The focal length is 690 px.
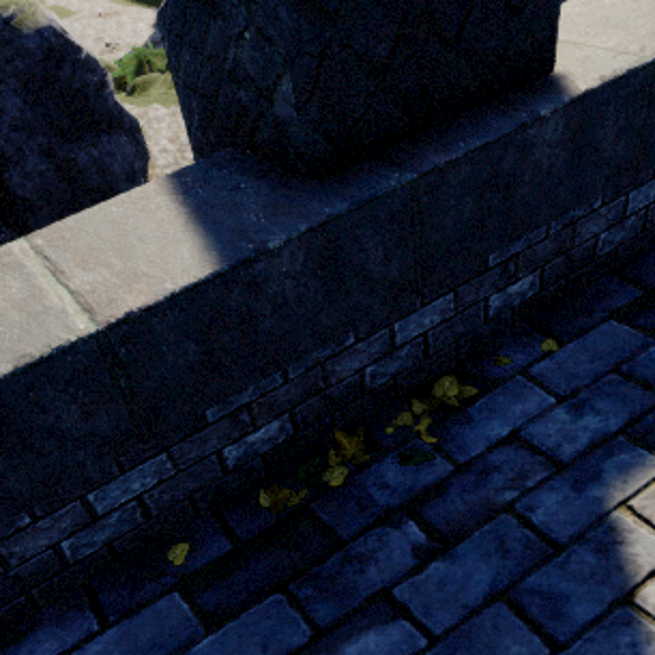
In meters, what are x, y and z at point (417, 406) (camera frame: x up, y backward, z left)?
(-0.39, -3.21, -0.42)

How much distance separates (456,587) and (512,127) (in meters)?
1.87

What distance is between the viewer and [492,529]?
2659 millimetres

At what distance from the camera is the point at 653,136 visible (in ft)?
11.9

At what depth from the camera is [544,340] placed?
348 centimetres

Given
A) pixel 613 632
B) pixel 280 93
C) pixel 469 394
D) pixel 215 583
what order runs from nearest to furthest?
pixel 613 632
pixel 215 583
pixel 280 93
pixel 469 394

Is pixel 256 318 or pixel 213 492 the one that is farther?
pixel 213 492

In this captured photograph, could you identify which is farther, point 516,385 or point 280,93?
point 516,385

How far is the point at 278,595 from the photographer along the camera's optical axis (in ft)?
8.26

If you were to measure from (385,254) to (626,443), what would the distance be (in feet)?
4.24

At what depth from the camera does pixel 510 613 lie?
7.73 feet

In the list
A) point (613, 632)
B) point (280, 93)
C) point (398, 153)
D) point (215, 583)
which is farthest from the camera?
point (398, 153)

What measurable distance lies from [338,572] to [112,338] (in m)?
1.23

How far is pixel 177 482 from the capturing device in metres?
2.77

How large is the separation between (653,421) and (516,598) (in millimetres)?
1115

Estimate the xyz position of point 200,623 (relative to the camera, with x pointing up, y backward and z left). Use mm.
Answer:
(-1150, -2481, 491)

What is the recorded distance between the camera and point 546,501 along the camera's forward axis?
273 cm

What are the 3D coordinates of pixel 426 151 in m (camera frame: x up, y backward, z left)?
(0.67, -2.99, -0.39)

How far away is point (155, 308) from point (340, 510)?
115 cm

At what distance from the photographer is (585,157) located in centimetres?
339

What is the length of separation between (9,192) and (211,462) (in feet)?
67.0

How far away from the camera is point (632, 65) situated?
11.0ft

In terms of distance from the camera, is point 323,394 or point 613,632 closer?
point 613,632
